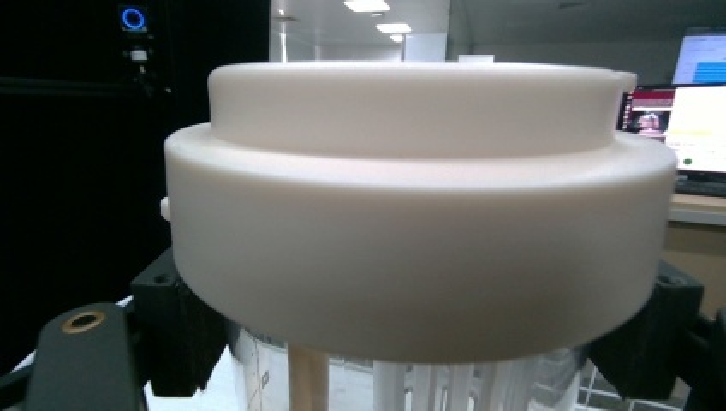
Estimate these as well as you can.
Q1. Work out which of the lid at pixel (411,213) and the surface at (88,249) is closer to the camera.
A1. the lid at pixel (411,213)

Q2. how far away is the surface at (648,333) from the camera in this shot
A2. 2.8 inches

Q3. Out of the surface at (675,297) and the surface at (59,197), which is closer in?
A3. the surface at (675,297)

